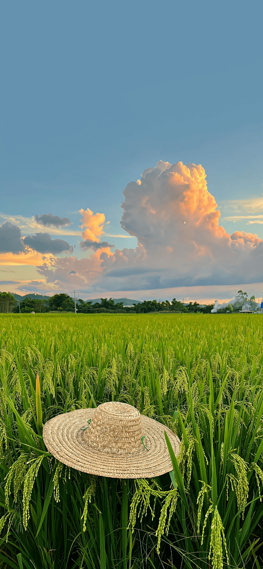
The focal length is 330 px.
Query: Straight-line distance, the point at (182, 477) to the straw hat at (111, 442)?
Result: 8.9 inches
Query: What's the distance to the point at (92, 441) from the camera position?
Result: 39.3 inches
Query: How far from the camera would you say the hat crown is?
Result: 38.6 inches
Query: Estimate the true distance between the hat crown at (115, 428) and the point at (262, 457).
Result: 20.0 inches
